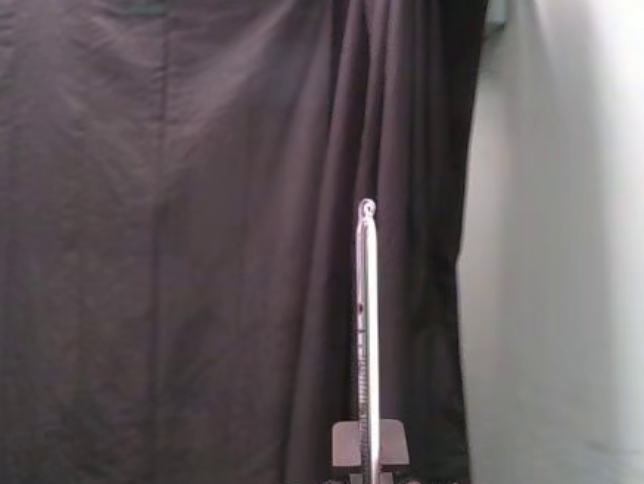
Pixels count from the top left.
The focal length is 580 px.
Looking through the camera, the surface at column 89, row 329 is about 131.2 centimeters away.
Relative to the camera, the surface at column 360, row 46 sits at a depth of 116.3 centimeters.
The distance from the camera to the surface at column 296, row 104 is 128.3 centimeters.
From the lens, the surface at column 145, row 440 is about 127.9 centimeters away.
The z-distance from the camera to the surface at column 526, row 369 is 114.7 centimeters.
